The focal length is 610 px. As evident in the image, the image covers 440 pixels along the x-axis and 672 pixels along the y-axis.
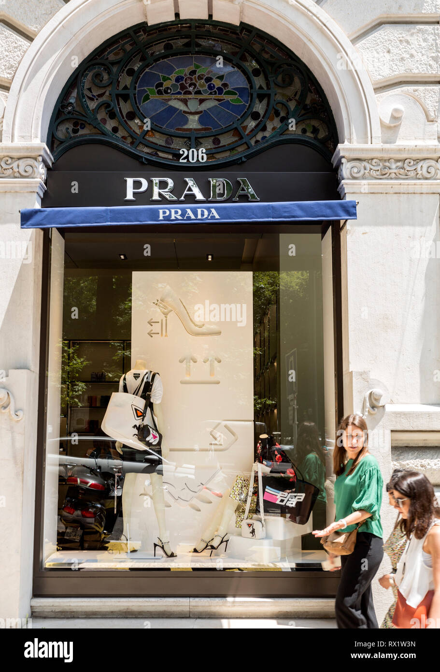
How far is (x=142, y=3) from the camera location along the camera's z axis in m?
6.42

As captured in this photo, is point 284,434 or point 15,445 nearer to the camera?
point 15,445

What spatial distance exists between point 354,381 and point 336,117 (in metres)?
2.81

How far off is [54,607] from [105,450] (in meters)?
1.76

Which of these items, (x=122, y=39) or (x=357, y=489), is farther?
(x=122, y=39)

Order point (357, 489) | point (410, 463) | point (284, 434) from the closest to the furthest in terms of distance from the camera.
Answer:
point (357, 489), point (410, 463), point (284, 434)

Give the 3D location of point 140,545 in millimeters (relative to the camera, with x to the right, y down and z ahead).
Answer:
(-860, 2269, 6602)

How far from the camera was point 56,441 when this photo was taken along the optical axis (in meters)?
6.55

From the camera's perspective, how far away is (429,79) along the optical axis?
6.32 metres

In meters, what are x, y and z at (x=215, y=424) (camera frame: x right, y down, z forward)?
(-0.06, 1.07, 7.38)

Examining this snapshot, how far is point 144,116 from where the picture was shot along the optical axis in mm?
6551

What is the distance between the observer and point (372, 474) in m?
4.65

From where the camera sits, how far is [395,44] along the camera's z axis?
6332 millimetres

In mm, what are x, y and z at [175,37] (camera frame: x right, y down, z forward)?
(-492, -3300, 6727)

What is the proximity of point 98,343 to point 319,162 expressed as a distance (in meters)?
3.41

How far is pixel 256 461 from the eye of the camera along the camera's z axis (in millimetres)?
7055

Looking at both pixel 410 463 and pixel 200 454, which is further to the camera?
pixel 200 454

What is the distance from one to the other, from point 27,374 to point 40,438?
76 cm

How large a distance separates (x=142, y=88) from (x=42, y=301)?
256cm

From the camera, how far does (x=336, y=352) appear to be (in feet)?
20.5

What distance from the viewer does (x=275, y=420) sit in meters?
7.11

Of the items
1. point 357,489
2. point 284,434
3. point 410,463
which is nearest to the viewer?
point 357,489

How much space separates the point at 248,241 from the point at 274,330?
1103mm
